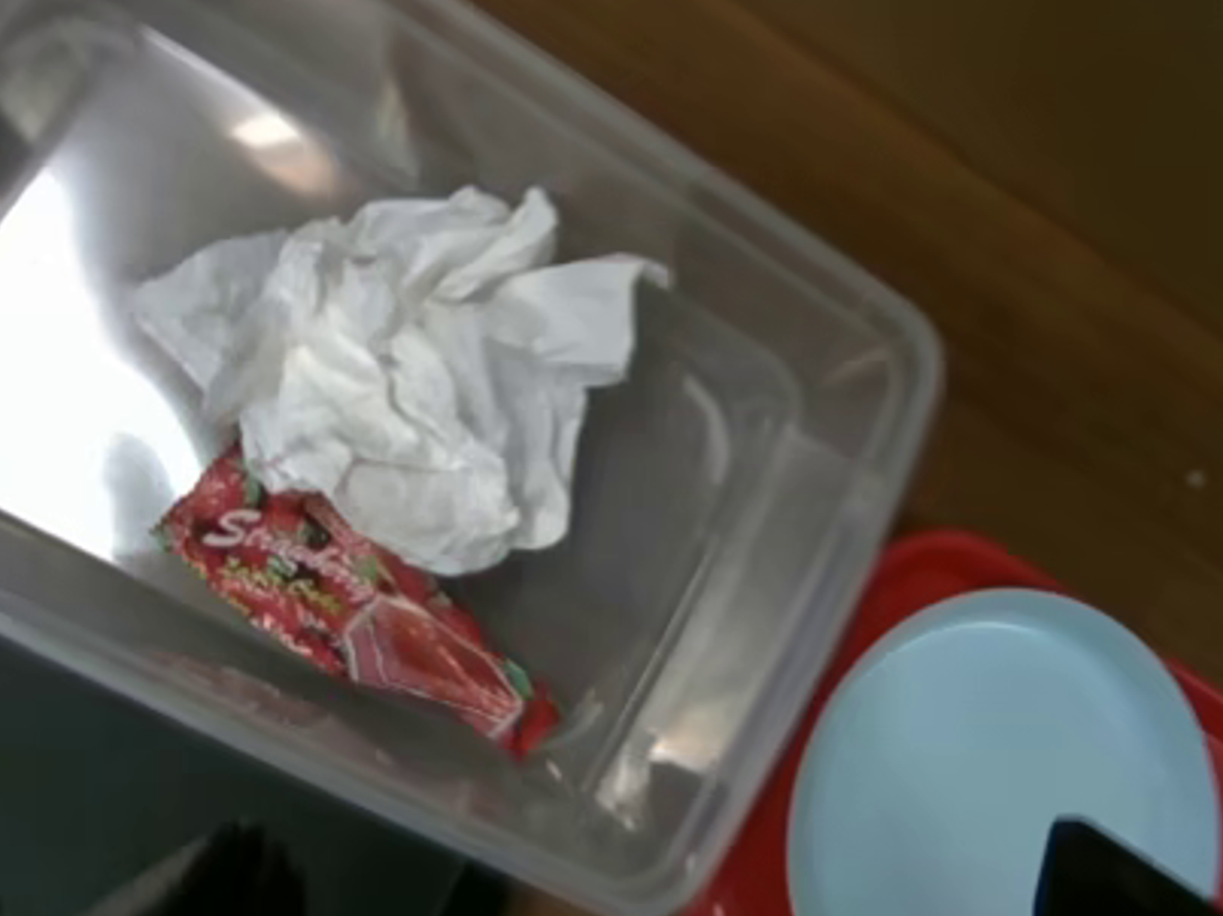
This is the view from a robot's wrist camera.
Across, is the red-and-white wrapper bigger than 8 cm? Yes or no?
No.

Find the true width of the white napkin.
12.3 cm.

How much does the red-and-white wrapper measure along its longest side?
13.1 cm.

